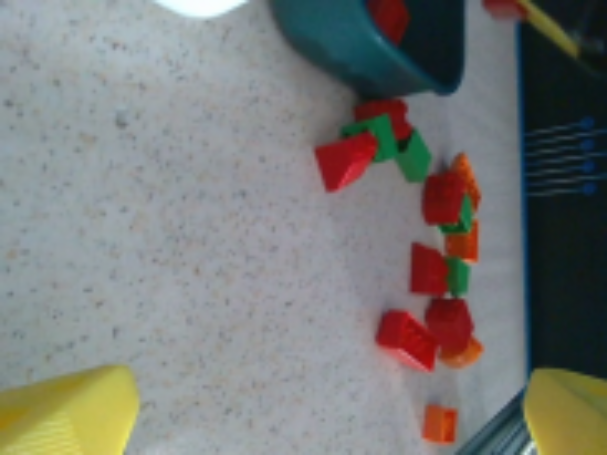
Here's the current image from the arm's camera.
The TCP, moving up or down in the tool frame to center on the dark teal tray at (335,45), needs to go 7.1 centimeters up.
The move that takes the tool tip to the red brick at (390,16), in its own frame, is 4.4 centimeters right, 9.1 centimeters up and 27.8 centimeters forward.
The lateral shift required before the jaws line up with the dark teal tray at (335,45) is 0.2 centimeters right.
